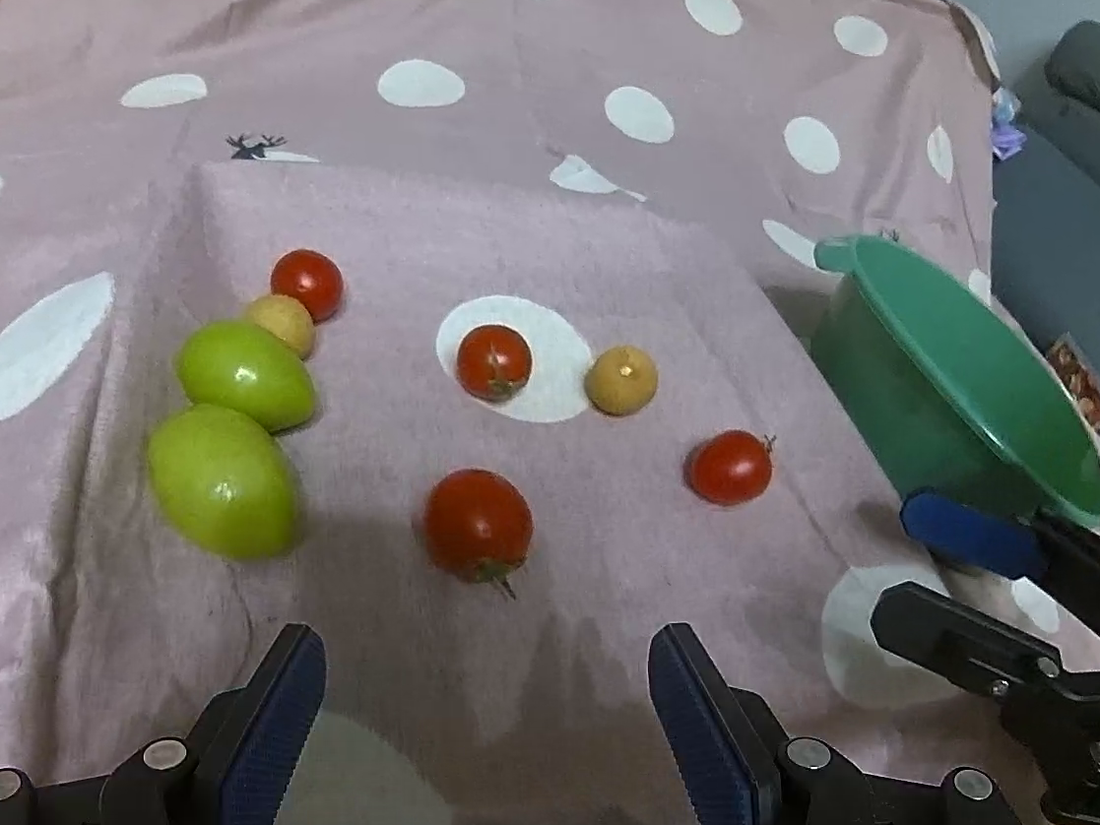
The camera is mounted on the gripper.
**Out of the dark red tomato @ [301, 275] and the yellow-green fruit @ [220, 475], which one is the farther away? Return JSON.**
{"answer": "dark red tomato"}

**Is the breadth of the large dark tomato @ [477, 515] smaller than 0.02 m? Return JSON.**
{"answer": false}

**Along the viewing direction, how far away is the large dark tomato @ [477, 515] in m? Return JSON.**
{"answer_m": 0.162}

